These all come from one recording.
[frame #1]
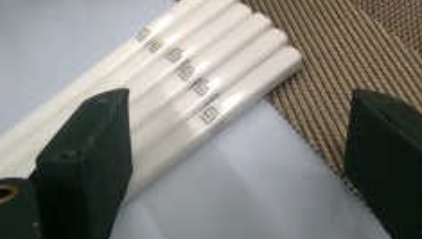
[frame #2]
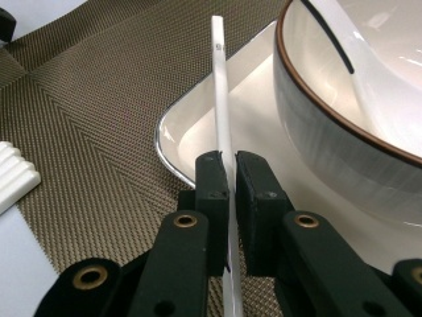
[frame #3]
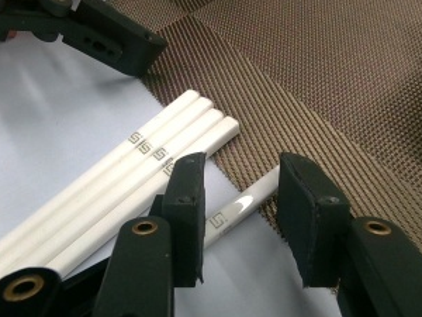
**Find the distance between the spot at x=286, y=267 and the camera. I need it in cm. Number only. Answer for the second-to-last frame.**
7.0

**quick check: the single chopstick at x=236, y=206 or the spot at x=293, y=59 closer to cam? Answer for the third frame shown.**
single chopstick at x=236, y=206

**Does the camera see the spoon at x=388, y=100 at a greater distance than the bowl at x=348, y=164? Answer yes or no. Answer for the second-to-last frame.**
Yes

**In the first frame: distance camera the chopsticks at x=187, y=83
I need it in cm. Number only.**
11.9

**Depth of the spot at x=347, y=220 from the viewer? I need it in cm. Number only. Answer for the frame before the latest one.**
12.7

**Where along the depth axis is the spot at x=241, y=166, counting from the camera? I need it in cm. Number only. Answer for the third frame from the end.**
11.3

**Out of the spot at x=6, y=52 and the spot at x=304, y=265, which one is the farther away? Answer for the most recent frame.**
spot at x=6, y=52

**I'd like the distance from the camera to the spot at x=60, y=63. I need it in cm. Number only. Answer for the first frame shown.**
13.5

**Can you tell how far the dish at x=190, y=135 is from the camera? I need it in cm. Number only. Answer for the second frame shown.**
15.8

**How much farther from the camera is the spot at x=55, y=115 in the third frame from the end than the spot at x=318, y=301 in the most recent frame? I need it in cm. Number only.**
2.4

